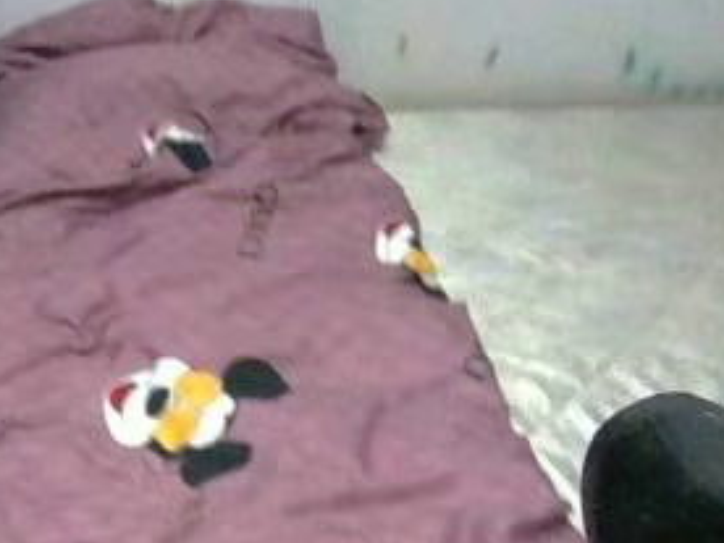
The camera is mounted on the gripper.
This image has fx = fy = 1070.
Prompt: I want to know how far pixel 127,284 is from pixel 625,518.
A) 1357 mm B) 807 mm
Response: B

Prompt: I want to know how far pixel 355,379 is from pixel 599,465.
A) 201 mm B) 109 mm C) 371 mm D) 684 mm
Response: D

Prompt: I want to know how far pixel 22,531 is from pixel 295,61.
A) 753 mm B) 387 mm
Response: A

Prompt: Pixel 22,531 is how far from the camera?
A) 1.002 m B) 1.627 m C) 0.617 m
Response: C

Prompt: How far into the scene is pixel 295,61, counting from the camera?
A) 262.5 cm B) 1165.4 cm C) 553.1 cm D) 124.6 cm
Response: D

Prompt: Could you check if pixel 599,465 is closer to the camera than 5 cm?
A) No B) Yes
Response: A

